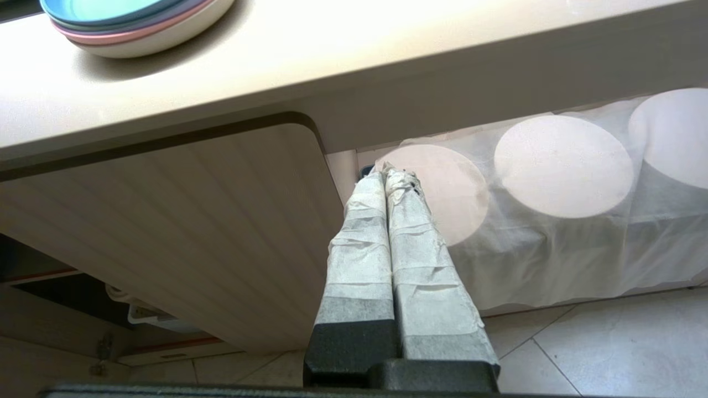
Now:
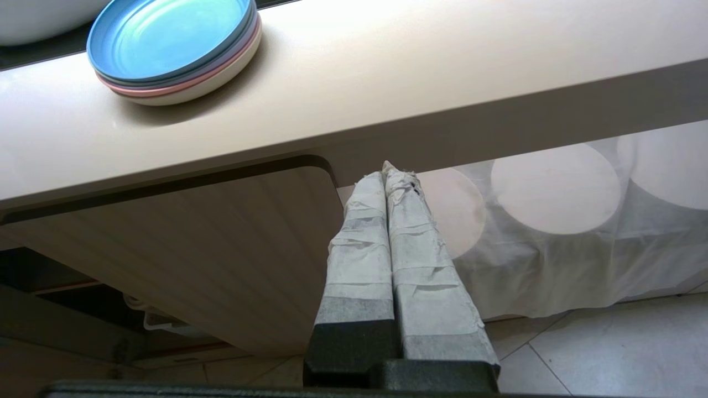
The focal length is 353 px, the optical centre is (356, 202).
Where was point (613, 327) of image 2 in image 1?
[621, 321]
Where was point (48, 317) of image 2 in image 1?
[24, 308]
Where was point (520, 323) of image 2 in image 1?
[524, 317]
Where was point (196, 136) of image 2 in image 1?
[163, 88]
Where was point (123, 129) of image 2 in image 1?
[84, 83]
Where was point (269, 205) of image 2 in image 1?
[248, 171]
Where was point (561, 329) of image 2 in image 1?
[567, 323]
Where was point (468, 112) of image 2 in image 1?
[474, 53]
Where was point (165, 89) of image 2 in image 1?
[126, 34]
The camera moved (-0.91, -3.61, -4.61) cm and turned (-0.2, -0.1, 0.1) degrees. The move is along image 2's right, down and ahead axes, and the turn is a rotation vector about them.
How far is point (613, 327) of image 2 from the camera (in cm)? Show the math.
Match in image 1: (621, 321)
Lens distortion: small
Corrected for the turn = (621, 321) rotated by (0.2, 0.1, -0.1) degrees = (622, 319)
Parallax in x = 622 - 613 = 9 px, too small to triangulate
Estimated depth ~ 97.7 cm
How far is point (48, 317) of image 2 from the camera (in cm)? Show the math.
Match in image 1: (24, 308)
Lens distortion: too large to triangulate
Estimated depth ~ 83.5 cm
